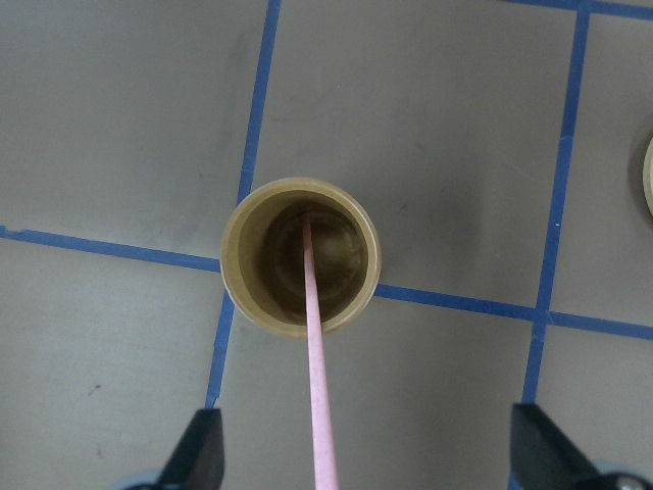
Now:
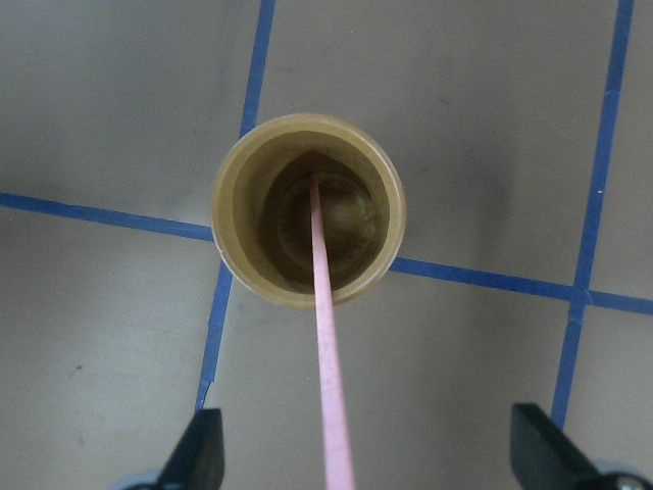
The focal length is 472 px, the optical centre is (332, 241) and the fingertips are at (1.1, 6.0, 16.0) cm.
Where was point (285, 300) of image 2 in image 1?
[282, 331]
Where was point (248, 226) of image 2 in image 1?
[250, 265]
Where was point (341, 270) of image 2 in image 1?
[331, 296]
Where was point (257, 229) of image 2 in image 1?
[258, 266]
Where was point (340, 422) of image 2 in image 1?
[326, 432]
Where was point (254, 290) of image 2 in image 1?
[256, 323]
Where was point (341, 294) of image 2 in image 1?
[329, 325]
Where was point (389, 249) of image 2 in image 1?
[367, 288]
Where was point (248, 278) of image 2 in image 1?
[251, 312]
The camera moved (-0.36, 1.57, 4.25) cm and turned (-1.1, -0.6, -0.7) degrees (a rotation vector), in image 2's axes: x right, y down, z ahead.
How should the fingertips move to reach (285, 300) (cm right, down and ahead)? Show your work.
Same point in image 1: (282, 331)
Lens distortion: small
Without the rotation = (282, 331) rotated by (1.1, 0.6, 0.7) degrees = (286, 321)
Parallax in y = 321 − 300 = 21 px
Pixels from centre = 321 − 241 = 80 px
Depth = (focal length × move down − pixels from centre × move ahead) ÷ parallax = (472 × 1.57 − 80 × 4.25) ÷ 21 = (741.04 − 340) ÷ 21 = 401.04 ÷ 21 = 19.1 cm
Right of the camera = (x − centre x) × depth ÷ focal length = (285 − 332) × 19.1 ÷ 472 = -1.9 cm
Down from the camera = (y − centre y) × depth ÷ focal length = (300 − 241) × 19.1 ÷ 472 = 2.4 cm
From the fingertips = (right, down, depth) − fingertips = (-1.9, 2.4, 19.1) − (1.1, 6.0, 16.0) = (-3.0, -3.6, 3.1) cm
Would closing now pinch that exact spot? no
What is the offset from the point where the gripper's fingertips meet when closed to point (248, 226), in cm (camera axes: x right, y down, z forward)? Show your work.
Same point in image 1: (250, 265)
Lens distortion: small
Without the rotation = (250, 265) rotated by (1.1, 0.6, 0.7) degrees = (255, 255)
Parallax in y = 255 − 226 = 29 px
Pixels from centre = 255 − 241 = 14 px
Depth = (focal length × move down − pixels from centre × move ahead) ÷ parallax = (472 × 1.57 − 14 × 4.25) ÷ 29 = (741.04 − 59.5) ÷ 29 = 681.54 ÷ 29 = 23.5 cm
Right of the camera = (x − centre x) × depth ÷ focal length = (248 − 332) × 23.5 ÷ 472 = -4.2 cm
Down from the camera = (y − centre y) × depth ÷ focal length = (226 − 241) × 23.5 ÷ 472 = -0.7 cm
From the fingertips = (right, down, depth) − fingertips = (-4.2, -0.7, 23.5) − (1.1, 6.0, 16.0) = (-5.3, -6.7, 7.5) cm
Would closing now pinch that exact spot? no
